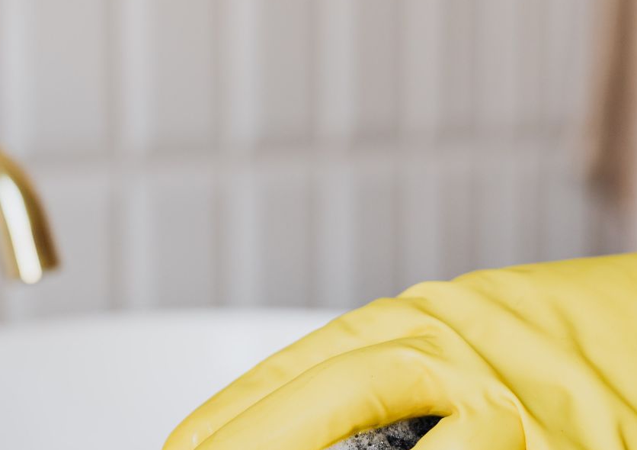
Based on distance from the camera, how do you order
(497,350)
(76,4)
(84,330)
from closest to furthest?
(497,350) < (84,330) < (76,4)

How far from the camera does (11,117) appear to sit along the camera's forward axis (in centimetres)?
87

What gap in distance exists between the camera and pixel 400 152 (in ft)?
3.70

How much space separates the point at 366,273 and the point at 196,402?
14.8 inches

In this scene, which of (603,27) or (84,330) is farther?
(603,27)

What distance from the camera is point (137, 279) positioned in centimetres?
93

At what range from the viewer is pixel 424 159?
3.77 ft

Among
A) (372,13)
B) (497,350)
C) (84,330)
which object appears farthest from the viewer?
(372,13)

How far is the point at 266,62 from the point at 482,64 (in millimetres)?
248

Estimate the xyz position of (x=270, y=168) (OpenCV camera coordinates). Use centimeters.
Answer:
(-3, -4, 102)

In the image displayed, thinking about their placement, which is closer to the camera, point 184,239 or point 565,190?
point 184,239

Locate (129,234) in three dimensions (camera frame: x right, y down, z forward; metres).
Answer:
(-0.11, 0.01, 0.93)

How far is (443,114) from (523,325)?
765mm

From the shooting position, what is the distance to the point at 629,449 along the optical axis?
40 centimetres

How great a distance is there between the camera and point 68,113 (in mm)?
895

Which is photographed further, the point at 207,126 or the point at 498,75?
the point at 498,75

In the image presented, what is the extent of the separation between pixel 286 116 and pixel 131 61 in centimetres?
14

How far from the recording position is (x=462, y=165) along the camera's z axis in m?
1.18

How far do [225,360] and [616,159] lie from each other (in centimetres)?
58

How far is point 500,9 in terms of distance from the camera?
1225mm

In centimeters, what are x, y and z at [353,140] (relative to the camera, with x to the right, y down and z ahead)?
(2, -6, 109)

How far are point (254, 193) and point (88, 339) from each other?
0.30 metres

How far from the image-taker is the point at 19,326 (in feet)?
2.38
